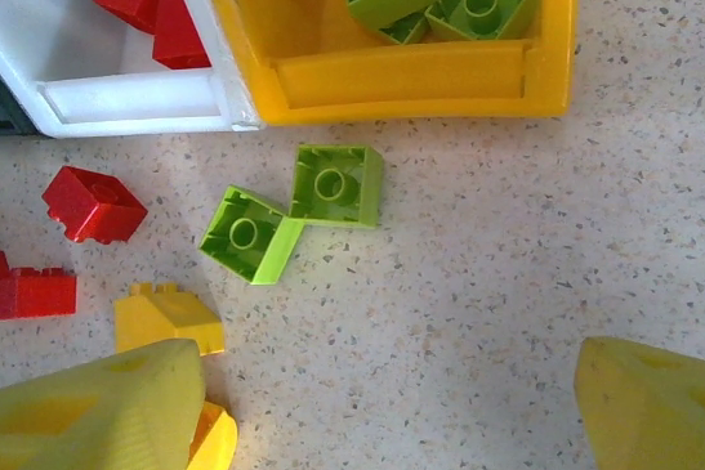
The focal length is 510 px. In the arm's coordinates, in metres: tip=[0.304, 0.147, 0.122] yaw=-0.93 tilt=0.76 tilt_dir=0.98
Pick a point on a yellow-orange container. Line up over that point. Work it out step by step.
Yellow-orange container: pixel (405, 83)
Spot straight below the gripper: (473, 332)
Error right in the picture ≈ -0.015 m
Error up in the picture ≈ 0.089 m
Picture right, in the arm's axes = (cos(yaw), sin(yaw)) = (cos(-0.93), sin(-0.93)) = (0.598, -0.802)
Picture up, in the arm's axes = (-sin(yaw), cos(yaw)) = (0.802, 0.598)
Move = error right · picture right + error up · picture up = -0.015 · (0.598, -0.802) + 0.089 · (0.802, 0.598) = (0.062, 0.065) m
New position = tip + move = (0.304, 0.147) + (0.062, 0.065) = (0.366, 0.212) m
Length of the move = √(0.062² + 0.065²) = 0.090 m
Lined up before moving (within 0.02 m)? 0.090 ≥ 0.02, so no
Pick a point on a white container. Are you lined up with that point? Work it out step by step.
White container: pixel (134, 103)
Spot straight below the gripper: (473, 332)
Error right in the picture ≈ -0.137 m
Error up in the picture ≈ 0.097 m
Picture right, in the arm's axes = (cos(yaw), sin(yaw)) = (cos(-0.93), sin(-0.93)) = (0.598, -0.802)
Picture up, in the arm's axes = (-sin(yaw), cos(yaw)) = (0.802, 0.598)
Move = error right · picture right + error up · picture up = -0.137 · (0.598, -0.802) + 0.097 · (0.802, 0.598) = (-0.004, 0.168) m
New position = tip + move = (0.304, 0.147) + (-0.004, 0.168) = (0.300, 0.315) m
Length of the move = √((-0.004)² + 0.168²) = 0.168 m
Lined up (within 0.02 m)? 0.168 ≥ 0.02, so no
